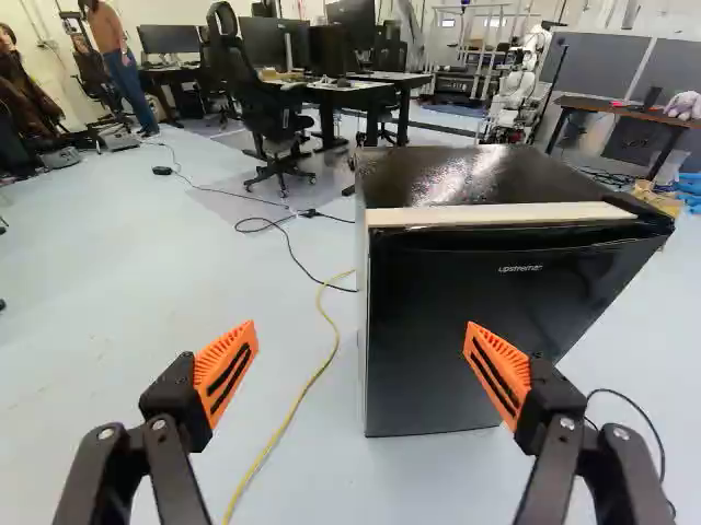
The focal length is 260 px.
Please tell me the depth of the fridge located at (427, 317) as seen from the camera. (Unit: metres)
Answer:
0.46 m
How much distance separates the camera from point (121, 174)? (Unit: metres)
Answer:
2.75 m
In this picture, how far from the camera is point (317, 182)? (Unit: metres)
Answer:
2.42 m
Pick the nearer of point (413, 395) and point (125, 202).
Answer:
point (413, 395)
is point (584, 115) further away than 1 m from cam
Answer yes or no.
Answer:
yes
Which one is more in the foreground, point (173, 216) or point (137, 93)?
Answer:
point (173, 216)
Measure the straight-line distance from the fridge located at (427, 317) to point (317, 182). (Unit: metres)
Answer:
2.23 m
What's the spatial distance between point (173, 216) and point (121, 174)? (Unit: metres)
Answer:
1.47 m
